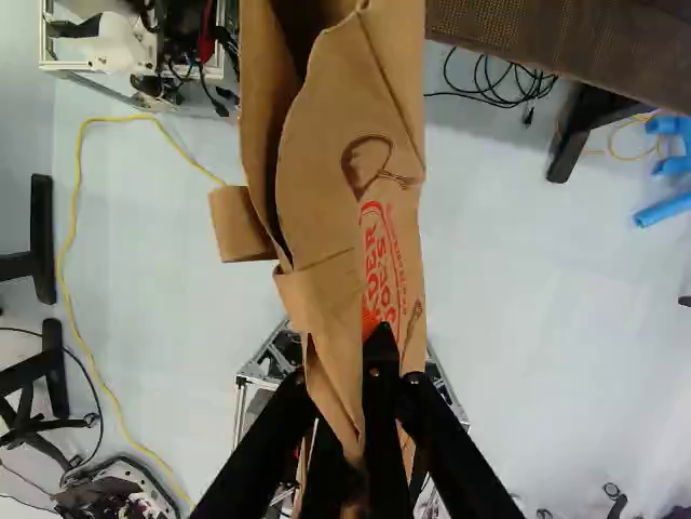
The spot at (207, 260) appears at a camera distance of 44.0 inches.
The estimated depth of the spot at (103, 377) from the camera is 49.9 inches.
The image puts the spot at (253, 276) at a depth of 44.4 inches.
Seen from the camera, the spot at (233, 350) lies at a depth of 47.9 inches.
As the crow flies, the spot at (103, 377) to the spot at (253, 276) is 38.7 inches.
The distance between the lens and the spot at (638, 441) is 48.6 inches.
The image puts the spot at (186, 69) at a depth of 23.3 inches.
